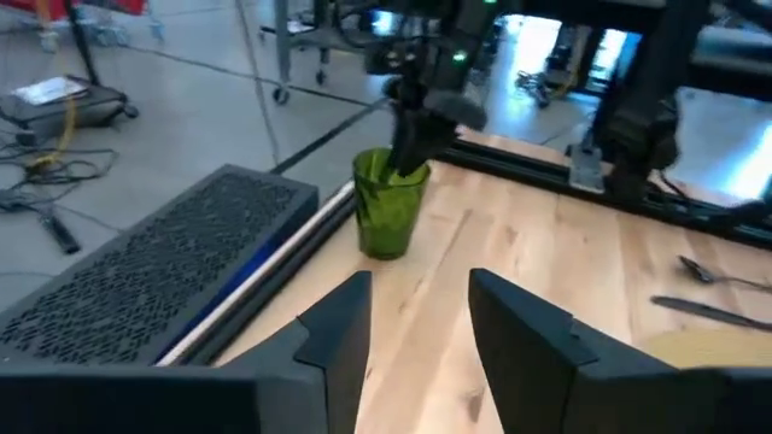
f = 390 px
Say how far the tool tip is from the green cup. Measure in cm. 32.0
